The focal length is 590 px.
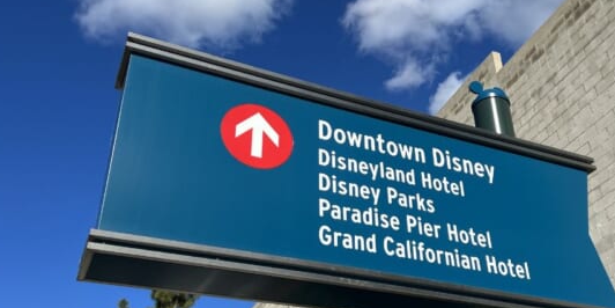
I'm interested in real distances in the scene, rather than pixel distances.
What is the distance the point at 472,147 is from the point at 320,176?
30.3 inches

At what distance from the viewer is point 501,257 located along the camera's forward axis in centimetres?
212

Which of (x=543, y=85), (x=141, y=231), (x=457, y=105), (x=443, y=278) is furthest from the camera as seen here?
(x=457, y=105)

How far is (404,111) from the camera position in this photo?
2.37m

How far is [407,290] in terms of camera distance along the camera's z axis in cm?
185

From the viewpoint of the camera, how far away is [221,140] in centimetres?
192

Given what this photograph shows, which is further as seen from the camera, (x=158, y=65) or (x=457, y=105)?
(x=457, y=105)

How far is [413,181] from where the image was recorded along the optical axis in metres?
2.18

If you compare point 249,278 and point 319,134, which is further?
point 319,134

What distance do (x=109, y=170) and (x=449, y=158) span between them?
1.29 m

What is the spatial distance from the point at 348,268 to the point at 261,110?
63 centimetres

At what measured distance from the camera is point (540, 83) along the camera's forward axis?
9.23m

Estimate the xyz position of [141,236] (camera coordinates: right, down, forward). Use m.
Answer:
(-0.45, 0.22, 1.61)

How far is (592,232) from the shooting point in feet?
25.1

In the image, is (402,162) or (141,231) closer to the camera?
(141,231)

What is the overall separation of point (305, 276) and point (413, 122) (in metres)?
0.90

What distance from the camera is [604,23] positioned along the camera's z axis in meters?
8.17

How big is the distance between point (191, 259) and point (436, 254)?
0.85 metres

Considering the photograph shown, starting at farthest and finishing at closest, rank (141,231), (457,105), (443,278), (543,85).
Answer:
(457,105) > (543,85) > (443,278) > (141,231)

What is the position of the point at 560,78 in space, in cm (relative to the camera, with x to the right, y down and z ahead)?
(386, -116, 881)

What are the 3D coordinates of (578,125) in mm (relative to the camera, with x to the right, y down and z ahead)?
(3895, -409, 8244)

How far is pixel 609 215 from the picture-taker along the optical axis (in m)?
7.42

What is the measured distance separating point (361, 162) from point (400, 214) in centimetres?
24
